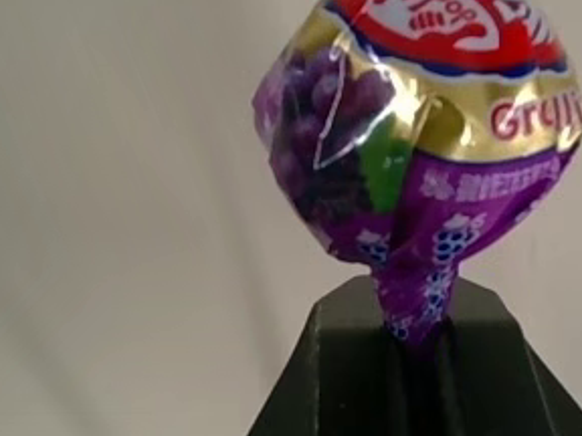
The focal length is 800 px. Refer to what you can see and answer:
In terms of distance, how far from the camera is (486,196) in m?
0.067

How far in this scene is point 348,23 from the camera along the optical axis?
6.9 cm

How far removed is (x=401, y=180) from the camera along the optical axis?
6.7cm

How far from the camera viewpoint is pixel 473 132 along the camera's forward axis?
0.214ft

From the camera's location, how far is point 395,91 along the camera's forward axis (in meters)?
0.066

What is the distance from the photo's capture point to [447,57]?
2.62 inches

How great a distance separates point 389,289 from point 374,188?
11mm

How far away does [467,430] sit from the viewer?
0.066 metres

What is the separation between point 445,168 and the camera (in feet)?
0.215

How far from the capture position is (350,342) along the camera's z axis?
0.252ft

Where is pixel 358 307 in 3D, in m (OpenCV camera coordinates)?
(0.007, 0.009, 0.082)

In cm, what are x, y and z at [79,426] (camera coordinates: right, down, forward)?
(-3.4, 3.4, 13.2)

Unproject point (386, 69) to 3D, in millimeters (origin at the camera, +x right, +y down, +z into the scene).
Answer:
(8, -12, 67)
